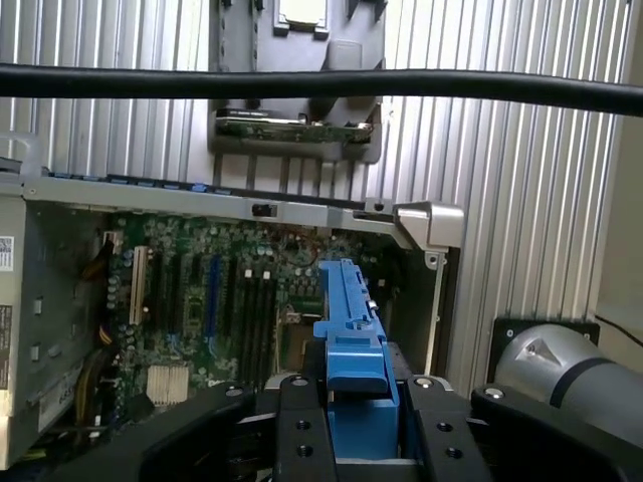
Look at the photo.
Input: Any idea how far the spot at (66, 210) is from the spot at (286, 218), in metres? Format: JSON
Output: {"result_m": 0.202}
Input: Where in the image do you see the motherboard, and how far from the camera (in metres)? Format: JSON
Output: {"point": [200, 301], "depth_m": 0.459}
